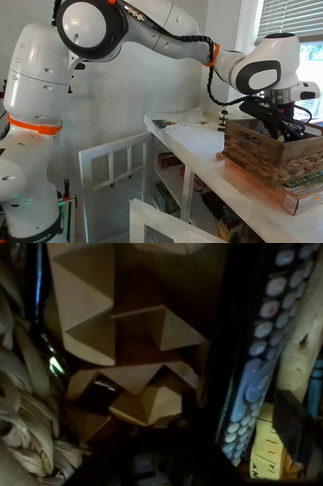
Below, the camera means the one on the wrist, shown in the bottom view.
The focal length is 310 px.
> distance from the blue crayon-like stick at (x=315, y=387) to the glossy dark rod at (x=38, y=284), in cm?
17.5 centimeters.
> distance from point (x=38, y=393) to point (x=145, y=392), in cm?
5.6 centimeters.
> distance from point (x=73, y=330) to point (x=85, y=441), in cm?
7.4 centimeters.
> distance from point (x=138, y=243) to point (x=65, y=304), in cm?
4.0 centimeters.
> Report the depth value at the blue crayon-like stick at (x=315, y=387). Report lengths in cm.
20.3 centimeters.
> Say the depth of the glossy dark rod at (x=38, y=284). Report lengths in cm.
14.6 centimeters.
